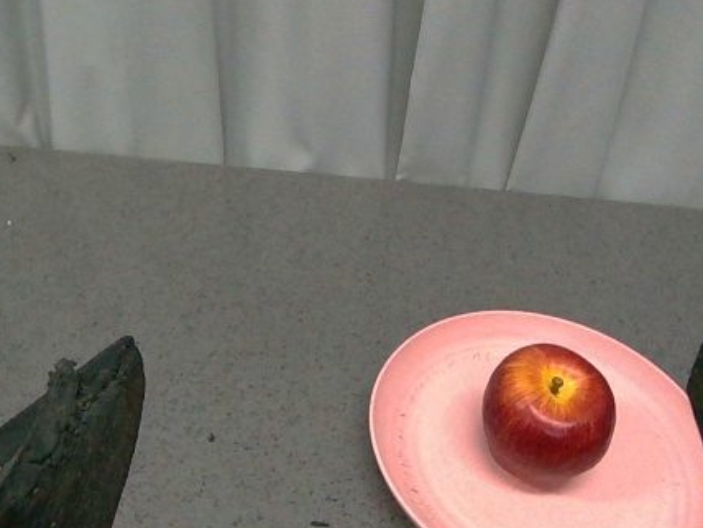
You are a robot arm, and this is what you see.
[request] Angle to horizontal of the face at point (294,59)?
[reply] 88°
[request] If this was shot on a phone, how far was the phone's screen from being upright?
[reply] 35°
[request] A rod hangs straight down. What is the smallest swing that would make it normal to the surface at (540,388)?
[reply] 15°
